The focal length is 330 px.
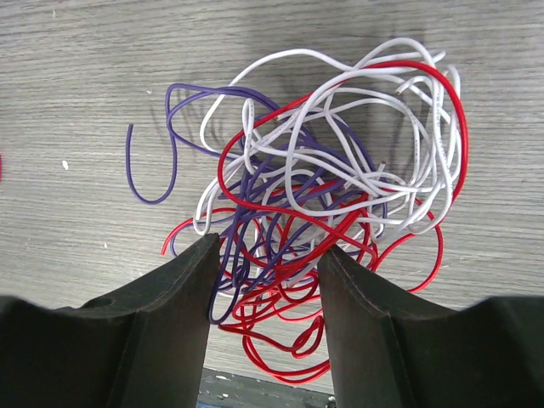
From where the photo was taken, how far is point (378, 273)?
0.607ft

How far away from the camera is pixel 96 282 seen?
0.844 ft

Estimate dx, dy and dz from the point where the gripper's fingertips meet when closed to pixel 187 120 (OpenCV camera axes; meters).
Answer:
(-0.040, -0.059, 0.015)

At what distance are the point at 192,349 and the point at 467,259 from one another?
0.140 m

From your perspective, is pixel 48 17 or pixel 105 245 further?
pixel 105 245

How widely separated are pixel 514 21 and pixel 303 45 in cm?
7.4

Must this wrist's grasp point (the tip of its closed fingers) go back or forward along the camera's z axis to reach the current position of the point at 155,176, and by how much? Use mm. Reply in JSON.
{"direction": "forward", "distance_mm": 38}

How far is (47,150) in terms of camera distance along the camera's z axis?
0.197 metres

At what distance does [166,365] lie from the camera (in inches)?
3.05

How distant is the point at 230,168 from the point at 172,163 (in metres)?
0.051

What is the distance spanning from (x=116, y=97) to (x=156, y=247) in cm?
9.8

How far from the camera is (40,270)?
268 mm

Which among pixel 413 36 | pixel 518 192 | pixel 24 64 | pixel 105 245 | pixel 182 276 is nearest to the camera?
pixel 182 276

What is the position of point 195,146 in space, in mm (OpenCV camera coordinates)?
(-40, -29, 169)

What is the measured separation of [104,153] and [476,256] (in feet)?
0.676

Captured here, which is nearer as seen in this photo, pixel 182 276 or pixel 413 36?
pixel 182 276

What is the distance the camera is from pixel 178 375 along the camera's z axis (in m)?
0.088

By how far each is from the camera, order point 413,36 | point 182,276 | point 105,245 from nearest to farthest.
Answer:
point 182,276, point 413,36, point 105,245

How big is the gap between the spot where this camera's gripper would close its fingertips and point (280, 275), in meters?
0.016

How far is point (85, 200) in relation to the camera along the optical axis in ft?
0.695

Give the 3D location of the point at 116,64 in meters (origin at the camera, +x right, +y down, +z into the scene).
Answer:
(-0.075, -0.067, 0.158)

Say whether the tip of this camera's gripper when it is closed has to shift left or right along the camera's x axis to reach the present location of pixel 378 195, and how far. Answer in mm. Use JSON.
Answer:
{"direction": "right", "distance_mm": 43}

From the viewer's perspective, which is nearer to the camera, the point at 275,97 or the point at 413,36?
the point at 413,36

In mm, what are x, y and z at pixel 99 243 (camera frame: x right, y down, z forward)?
(-122, 28, 231)

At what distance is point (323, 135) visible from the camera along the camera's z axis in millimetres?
146

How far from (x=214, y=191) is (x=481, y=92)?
117 mm

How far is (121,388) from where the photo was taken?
0.061 m
